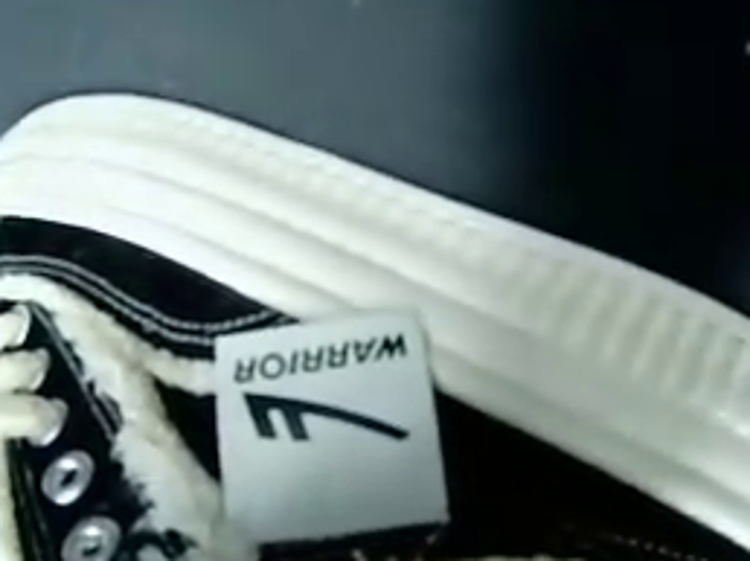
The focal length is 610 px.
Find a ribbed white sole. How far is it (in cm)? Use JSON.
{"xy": [568, 341], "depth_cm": 9.4}
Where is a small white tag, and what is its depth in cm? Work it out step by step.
Pixel: (329, 434)
Edges: (219, 442), (435, 414)
Apparent span = √((435 − 219)² + (442 − 414)²) = 218 px
Actual span ≈ 3.5 cm
Depth = focal length × actual span ÷ apparent span = 610 × 3.5 ÷ 218 = 9.8 cm
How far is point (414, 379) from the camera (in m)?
0.095
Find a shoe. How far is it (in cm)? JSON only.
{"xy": [632, 428], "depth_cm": 8.6}
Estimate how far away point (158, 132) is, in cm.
12.7
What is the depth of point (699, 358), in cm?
8.8
